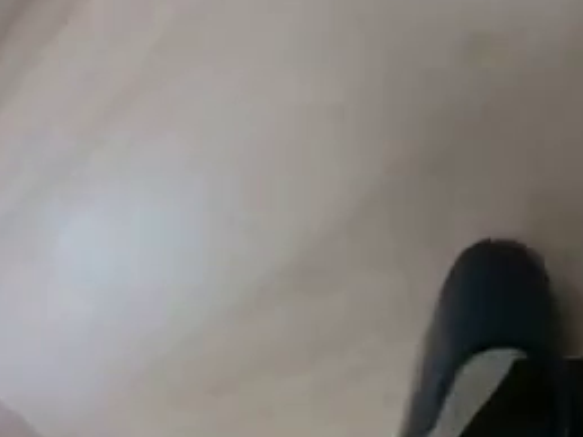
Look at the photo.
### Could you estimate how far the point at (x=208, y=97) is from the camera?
Maybe 10.8 cm.

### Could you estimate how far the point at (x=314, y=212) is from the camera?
Maybe 10.8 cm.

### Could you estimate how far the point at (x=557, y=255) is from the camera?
Maybe 9.4 cm.

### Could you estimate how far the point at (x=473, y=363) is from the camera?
Maybe 10.4 cm.

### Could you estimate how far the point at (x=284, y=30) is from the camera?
Maybe 9.9 cm.

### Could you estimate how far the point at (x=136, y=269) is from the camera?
Maybe 12.7 cm.

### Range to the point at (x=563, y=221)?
Looks like 9.2 cm.

